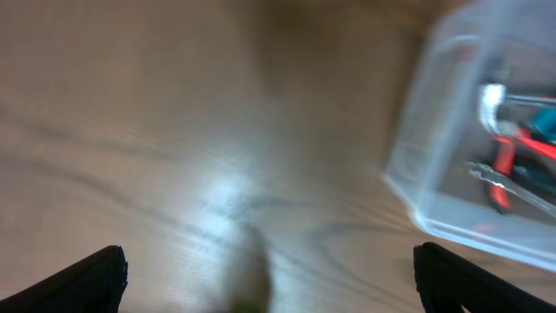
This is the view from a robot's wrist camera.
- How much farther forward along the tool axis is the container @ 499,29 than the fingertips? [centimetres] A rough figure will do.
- Around 22 cm
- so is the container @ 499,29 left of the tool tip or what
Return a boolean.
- False
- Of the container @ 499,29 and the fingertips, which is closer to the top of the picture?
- The container @ 499,29
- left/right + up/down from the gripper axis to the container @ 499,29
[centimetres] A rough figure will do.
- Right by 21 cm / up by 6 cm
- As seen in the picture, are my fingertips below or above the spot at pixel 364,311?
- Above
